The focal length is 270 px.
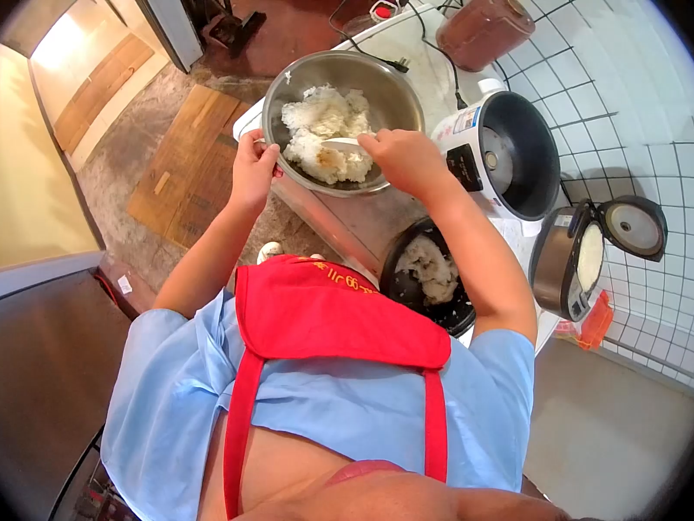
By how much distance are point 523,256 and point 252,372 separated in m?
0.703

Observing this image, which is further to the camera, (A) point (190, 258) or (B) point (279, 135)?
(B) point (279, 135)

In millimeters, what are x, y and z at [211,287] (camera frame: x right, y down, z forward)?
(-178, 35, 316)

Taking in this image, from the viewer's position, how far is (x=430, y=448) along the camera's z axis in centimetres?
16.1

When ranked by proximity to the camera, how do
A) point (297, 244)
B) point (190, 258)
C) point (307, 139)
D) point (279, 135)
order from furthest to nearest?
1. point (297, 244)
2. point (279, 135)
3. point (307, 139)
4. point (190, 258)

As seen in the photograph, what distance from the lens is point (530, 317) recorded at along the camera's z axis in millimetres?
273

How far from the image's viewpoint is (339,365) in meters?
0.215

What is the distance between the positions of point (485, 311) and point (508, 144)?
383 mm

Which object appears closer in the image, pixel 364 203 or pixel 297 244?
pixel 364 203

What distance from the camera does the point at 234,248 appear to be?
33.6cm

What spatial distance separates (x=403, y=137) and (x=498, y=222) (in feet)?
1.319

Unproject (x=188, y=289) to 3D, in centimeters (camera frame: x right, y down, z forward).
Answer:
(-20.7, 3.7, 30.3)

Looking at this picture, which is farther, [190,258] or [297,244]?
[297,244]

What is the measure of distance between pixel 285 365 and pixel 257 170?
255 millimetres

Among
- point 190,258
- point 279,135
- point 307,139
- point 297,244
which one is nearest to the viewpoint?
point 190,258

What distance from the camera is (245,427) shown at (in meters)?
0.149

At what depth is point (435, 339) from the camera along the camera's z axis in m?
0.258

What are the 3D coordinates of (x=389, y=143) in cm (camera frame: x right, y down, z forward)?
(5.5, -14.8, 31.2)

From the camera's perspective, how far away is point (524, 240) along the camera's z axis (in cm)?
60.2

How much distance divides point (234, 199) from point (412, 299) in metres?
0.409

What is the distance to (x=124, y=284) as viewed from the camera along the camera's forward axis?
1035mm

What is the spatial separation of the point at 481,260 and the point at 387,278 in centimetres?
16.4

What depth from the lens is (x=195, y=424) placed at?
5.55 inches
